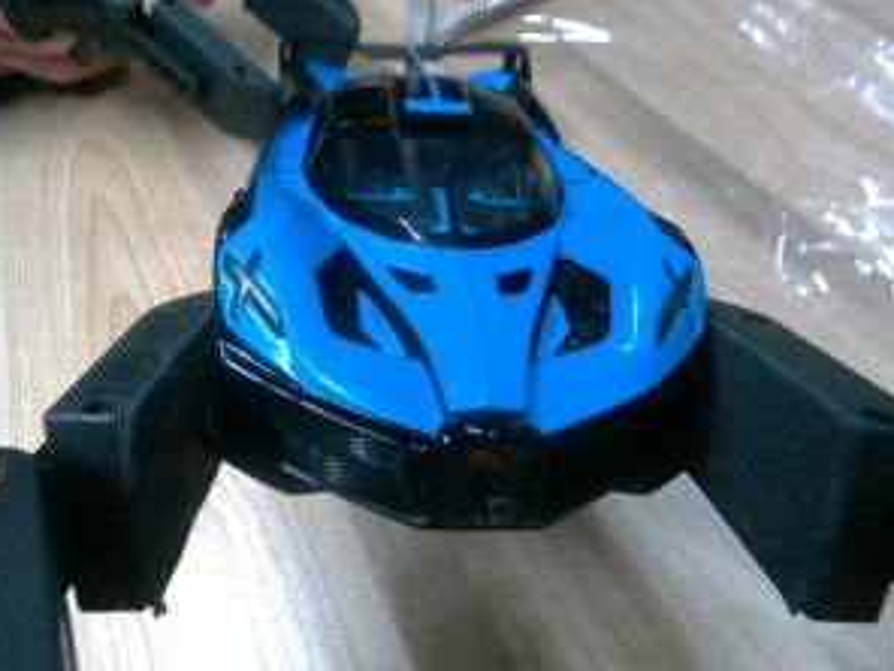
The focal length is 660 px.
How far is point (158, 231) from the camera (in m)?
0.21
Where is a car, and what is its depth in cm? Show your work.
Location: (460, 303)
Edge pixels: (214, 274), (706, 298)
Size in the image = sqrt((706 - 214)^2 + (298 - 274)^2) = 493 px
Real size: about 6.5 cm
Distance = focal length * real size / size in the image = 660 * 6.5 / 493 = 8.7 cm
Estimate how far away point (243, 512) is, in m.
0.14
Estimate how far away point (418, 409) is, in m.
0.07
